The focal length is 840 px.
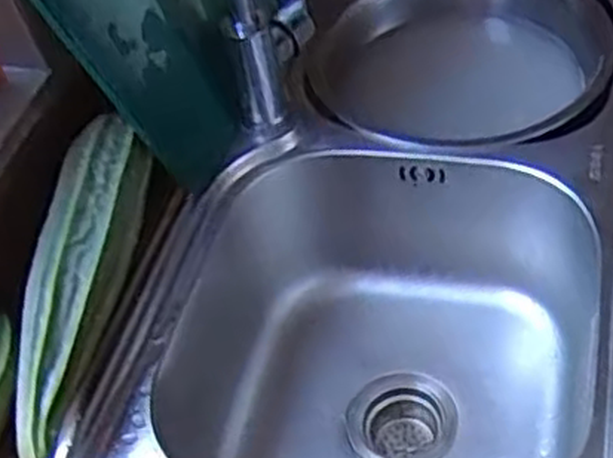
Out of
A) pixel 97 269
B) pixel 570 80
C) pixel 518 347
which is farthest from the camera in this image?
pixel 570 80

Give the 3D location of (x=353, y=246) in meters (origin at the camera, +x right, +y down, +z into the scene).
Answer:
(0.051, 0.019, 0.888)

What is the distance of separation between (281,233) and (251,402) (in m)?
0.173

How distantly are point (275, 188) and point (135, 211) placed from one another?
0.511ft

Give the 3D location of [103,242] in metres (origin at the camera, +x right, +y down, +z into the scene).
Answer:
(-0.156, 0.012, 0.676)

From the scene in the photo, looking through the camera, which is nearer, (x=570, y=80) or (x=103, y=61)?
(x=103, y=61)

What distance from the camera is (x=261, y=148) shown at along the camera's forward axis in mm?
815

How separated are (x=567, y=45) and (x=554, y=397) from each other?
0.422m

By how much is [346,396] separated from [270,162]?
245 millimetres

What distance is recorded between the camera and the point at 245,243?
838mm

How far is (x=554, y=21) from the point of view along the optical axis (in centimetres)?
96.4

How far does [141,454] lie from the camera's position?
0.630 m

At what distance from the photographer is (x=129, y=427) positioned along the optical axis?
25.36 inches

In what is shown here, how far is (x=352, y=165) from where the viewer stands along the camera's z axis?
81.6cm

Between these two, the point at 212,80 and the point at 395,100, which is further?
the point at 395,100

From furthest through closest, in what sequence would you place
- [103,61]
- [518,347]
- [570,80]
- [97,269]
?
1. [570,80]
2. [518,347]
3. [103,61]
4. [97,269]

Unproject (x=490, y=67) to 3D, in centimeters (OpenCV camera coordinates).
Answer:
(21.5, -18.8, 97.6)

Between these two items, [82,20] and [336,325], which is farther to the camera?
[336,325]

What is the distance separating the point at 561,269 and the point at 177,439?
24.23 inches

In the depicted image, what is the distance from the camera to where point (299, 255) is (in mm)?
885

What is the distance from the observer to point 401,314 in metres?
0.883

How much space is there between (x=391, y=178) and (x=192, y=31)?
0.224m

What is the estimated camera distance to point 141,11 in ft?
2.495
